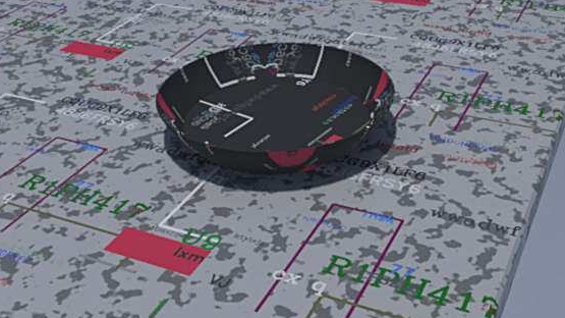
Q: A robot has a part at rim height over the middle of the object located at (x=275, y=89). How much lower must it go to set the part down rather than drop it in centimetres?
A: 2.1
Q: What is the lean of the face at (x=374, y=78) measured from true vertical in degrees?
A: 31
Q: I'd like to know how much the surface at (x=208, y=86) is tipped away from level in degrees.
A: 52
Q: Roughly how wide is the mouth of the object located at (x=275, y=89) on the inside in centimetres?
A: 14.7
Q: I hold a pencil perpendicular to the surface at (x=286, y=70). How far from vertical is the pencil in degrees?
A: 51
